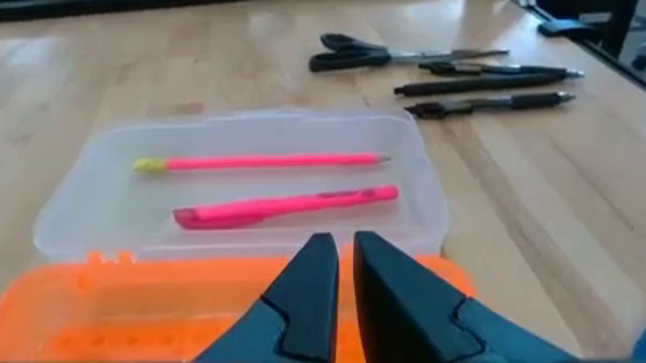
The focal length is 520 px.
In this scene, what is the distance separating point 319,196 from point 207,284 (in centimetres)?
9.9

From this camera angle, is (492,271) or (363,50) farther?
(363,50)

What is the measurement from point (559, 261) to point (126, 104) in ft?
1.191

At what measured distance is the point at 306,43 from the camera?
0.547m

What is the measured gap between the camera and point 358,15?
0.616 m

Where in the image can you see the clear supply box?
(241,185)

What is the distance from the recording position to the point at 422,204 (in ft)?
1.058

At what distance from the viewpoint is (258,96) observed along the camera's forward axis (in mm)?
454

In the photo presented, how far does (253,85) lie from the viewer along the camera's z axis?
472mm

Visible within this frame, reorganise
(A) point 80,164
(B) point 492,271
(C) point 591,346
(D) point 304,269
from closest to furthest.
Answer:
1. (D) point 304,269
2. (C) point 591,346
3. (B) point 492,271
4. (A) point 80,164

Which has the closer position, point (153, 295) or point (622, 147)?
point (153, 295)

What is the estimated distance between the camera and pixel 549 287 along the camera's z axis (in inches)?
10.73

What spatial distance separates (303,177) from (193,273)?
124mm

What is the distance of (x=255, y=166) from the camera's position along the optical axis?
0.364m

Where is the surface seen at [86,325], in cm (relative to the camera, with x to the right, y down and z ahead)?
(-11.8, 7.2, 25.2)

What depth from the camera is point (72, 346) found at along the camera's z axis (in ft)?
0.795

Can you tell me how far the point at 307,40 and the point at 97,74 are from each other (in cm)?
22.2

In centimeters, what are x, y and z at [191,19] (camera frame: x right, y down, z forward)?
(-16.4, -20.1, 62.3)
